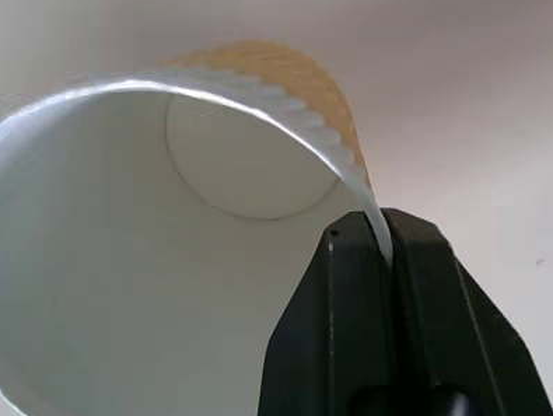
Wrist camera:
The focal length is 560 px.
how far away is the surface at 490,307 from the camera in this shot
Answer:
6.7 centimetres.
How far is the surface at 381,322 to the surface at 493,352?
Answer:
1.3 centimetres.
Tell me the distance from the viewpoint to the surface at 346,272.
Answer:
7.1 centimetres.
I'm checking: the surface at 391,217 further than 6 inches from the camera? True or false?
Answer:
False.
